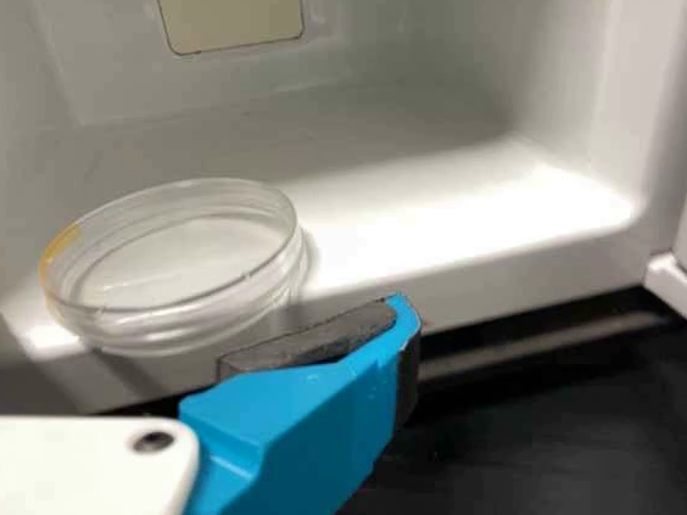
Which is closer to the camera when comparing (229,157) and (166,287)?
(166,287)

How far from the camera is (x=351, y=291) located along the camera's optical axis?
227mm

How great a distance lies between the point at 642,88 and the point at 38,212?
311 millimetres

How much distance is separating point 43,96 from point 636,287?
0.409 m

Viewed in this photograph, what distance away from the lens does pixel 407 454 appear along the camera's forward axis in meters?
0.245

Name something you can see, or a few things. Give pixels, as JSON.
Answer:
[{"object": "clear petri dish", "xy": [174, 258]}]

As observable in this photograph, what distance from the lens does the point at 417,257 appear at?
0.796ft

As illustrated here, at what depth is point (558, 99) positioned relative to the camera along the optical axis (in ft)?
0.941

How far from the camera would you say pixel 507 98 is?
0.343m

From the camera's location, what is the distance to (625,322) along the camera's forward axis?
26.6 cm

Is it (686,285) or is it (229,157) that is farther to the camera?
(229,157)

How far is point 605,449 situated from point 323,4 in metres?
0.364

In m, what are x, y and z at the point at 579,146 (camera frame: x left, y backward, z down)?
(-0.117, -0.276, -0.055)

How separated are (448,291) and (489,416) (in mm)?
65

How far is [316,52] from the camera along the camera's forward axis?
45.1 centimetres

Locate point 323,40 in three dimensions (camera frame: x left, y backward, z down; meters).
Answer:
(0.016, -0.446, -0.178)

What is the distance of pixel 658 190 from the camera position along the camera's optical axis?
0.234 m
